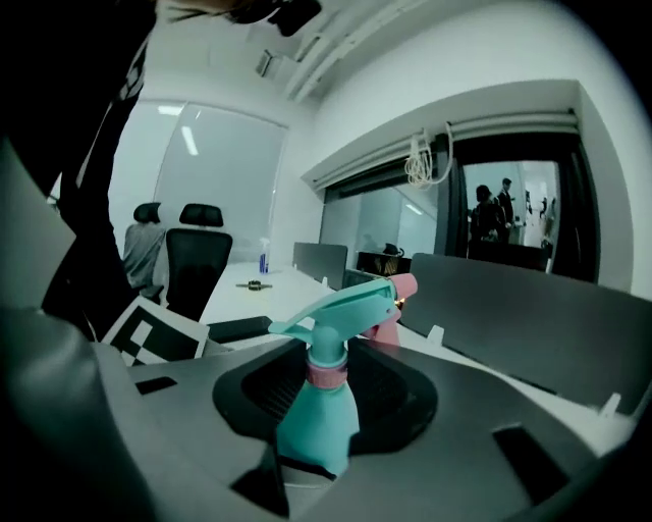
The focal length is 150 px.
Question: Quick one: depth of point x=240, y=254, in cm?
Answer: The distance from the camera to point x=240, y=254 is 144.2 cm.

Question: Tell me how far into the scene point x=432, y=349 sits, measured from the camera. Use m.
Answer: Relative to the camera, point x=432, y=349 sits at a depth of 0.335 m.

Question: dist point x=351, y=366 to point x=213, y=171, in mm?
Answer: Between point x=351, y=366 and point x=213, y=171, the distance is 1808 mm.

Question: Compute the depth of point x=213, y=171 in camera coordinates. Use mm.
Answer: From where the picture was taken, point x=213, y=171 is about 1160 mm away.

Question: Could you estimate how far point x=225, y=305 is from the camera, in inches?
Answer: The depth of point x=225, y=305 is 18.1 in.

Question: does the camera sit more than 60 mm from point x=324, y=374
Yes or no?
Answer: yes

